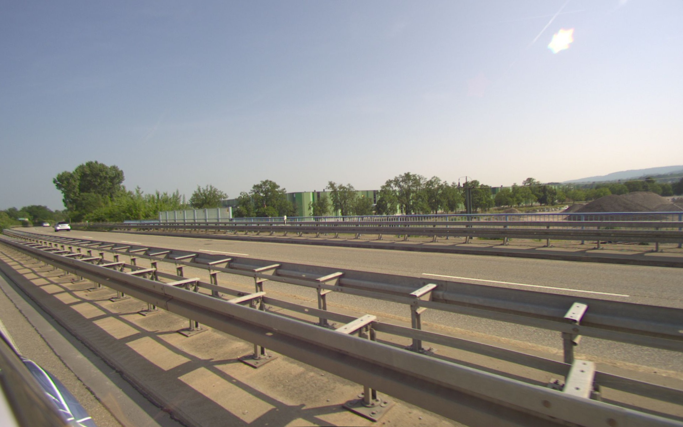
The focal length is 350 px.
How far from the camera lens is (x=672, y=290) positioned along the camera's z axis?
21.3 ft

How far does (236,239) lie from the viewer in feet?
72.6

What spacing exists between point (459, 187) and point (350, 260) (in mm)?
22472

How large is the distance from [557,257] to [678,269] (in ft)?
8.59

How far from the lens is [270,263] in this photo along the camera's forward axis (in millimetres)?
11599

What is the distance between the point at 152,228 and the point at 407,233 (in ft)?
91.0

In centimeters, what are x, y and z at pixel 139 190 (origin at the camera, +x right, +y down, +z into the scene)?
(-3488, -381, 6289)

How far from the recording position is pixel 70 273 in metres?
9.03

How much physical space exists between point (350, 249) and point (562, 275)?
8178mm

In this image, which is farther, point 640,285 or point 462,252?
point 462,252

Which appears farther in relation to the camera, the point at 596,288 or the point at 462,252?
the point at 462,252

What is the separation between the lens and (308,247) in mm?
16557

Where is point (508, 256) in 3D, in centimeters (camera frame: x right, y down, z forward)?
(554, 137, 1140)

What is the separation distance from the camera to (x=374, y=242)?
15688mm

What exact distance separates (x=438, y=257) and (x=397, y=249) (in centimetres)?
256

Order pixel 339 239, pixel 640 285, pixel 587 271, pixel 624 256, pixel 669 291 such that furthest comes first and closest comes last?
pixel 339 239
pixel 624 256
pixel 587 271
pixel 640 285
pixel 669 291

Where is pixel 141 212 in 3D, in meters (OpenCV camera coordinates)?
(-26.96, 0.00, 49.15)

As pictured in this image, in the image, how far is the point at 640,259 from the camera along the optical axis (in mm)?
9300

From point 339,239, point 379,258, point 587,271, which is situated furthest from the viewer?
point 339,239

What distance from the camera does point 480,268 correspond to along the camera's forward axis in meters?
9.46

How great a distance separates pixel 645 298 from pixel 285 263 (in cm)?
888

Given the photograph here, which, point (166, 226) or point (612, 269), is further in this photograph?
point (166, 226)

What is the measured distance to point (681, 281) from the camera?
279 inches
